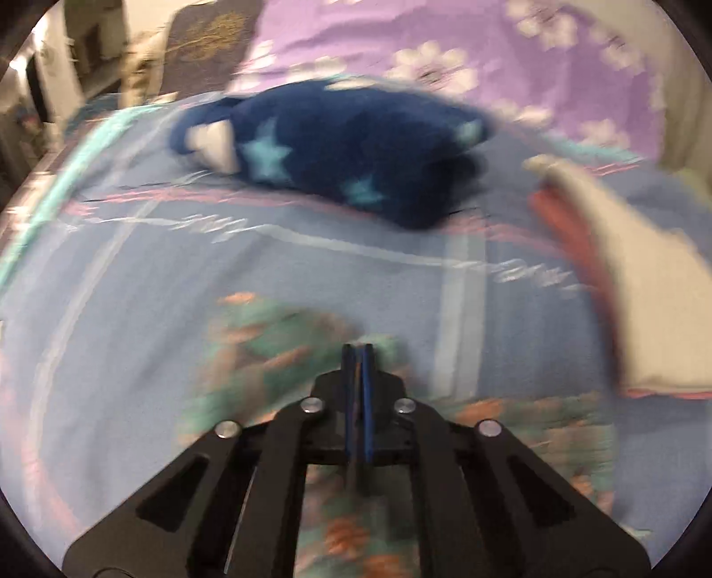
more distant: the point at 465,240 or the point at 301,427: the point at 465,240
estimated depth of the point at 488,205: 224 millimeters
the point at 573,320 distance to camera: 132 millimeters
the point at 416,137 z distance from camera: 146 millimeters
distance from the point at 250,245 to the point at 465,240: 148 millimeters
farthest of the point at 250,245 and the point at 480,130: the point at 480,130
